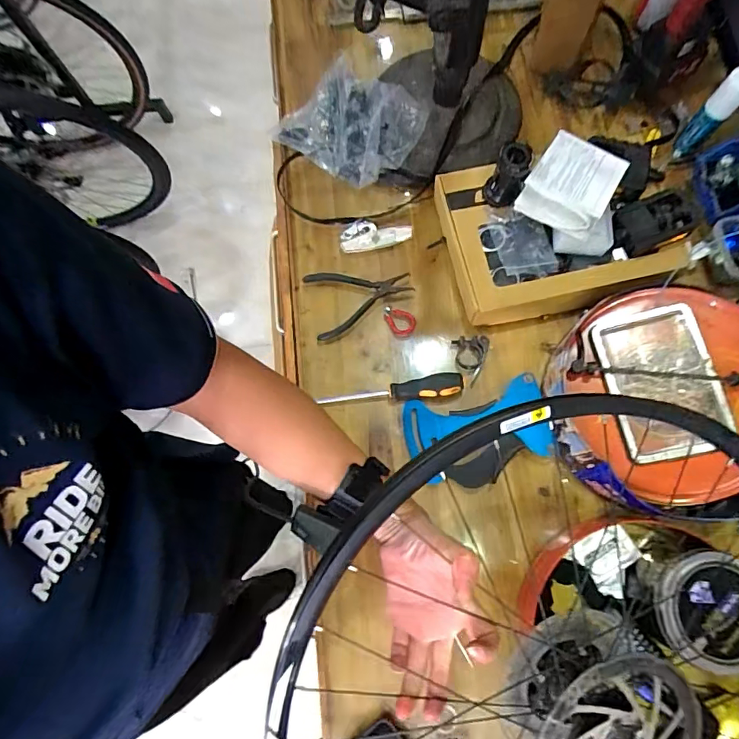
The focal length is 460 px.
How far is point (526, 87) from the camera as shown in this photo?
0.820 metres

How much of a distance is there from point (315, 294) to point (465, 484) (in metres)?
0.356

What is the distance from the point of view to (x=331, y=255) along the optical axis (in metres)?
0.729

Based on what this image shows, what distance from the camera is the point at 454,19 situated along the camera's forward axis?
0.536 m

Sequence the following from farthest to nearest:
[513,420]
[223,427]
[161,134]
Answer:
[161,134], [223,427], [513,420]

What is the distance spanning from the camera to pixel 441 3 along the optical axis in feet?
1.751

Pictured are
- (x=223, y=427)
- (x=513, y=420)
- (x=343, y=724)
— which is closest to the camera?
(x=513, y=420)

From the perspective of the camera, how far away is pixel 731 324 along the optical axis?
574mm

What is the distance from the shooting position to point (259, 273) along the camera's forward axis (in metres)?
1.520

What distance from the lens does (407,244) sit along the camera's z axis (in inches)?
28.45

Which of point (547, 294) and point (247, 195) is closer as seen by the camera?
point (547, 294)

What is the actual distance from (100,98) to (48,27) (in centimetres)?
20.0

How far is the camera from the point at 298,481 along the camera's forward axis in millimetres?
446

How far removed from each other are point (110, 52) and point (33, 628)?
1634mm

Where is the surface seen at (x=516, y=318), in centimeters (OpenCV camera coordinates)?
(21.9, -7.6, 67.7)

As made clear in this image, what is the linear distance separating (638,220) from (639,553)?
45.8 cm

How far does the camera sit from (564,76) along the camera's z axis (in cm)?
79.0

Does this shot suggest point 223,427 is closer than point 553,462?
Yes

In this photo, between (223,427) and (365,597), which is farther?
(365,597)

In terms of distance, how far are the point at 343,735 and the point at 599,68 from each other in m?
1.052

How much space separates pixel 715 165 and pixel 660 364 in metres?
0.358

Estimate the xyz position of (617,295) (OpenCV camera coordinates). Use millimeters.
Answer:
(340, -101, 621)

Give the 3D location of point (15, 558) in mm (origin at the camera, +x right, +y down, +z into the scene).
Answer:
(-172, 92, 234)
